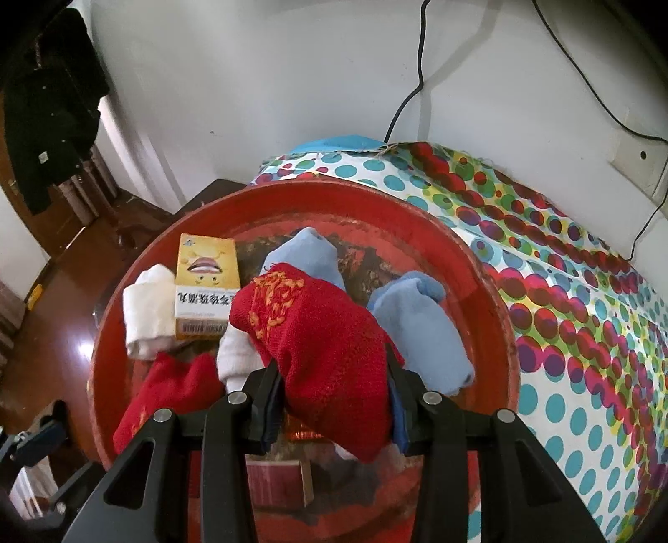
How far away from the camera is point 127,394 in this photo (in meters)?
0.156

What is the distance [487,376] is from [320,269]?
0.453 feet

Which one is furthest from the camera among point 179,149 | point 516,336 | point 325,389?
point 179,149

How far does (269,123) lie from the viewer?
1.319 ft

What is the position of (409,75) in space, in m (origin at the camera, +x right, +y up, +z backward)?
(0.093, 0.254, -0.227)

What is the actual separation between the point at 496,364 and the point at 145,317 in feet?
0.814

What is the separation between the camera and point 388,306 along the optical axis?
14.2 centimetres

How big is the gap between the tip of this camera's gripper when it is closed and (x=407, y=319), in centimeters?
4.3

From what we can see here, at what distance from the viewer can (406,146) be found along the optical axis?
0.870 ft

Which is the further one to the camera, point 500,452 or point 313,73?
point 313,73

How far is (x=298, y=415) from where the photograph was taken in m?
0.084

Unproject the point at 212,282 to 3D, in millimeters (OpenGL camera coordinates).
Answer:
(-90, 1, -176)

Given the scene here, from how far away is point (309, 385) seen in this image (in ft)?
0.276

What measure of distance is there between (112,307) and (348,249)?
9.06 inches

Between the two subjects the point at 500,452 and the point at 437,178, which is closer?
the point at 500,452

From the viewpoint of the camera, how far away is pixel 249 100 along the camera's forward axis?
37.7cm

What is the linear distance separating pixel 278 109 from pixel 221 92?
165mm

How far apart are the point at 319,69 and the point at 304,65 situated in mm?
27

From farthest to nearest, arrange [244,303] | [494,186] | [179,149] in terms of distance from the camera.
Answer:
[179,149] > [494,186] > [244,303]

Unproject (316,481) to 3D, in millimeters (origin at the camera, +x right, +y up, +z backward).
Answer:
(-11, -124, -126)

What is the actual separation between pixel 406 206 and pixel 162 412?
21.6 centimetres

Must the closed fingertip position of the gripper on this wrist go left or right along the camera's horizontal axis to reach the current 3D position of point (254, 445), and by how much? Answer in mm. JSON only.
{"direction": "left", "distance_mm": 24}

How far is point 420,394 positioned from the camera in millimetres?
78

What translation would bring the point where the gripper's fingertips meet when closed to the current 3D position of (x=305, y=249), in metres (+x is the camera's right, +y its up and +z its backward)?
(-0.021, 0.061, -0.054)

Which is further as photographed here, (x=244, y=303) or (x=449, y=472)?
(x=244, y=303)

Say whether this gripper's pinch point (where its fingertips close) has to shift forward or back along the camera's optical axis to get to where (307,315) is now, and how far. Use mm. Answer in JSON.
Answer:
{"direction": "back", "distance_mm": 36}

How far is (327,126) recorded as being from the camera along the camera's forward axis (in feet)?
1.155
